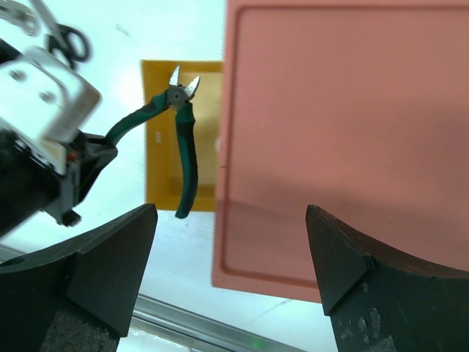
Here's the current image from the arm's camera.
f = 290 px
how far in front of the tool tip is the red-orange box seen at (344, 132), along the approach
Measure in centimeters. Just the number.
4.4
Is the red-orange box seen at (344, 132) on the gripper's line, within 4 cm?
nope
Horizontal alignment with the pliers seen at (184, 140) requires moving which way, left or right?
left
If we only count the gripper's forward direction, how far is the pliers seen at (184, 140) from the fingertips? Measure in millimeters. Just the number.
123
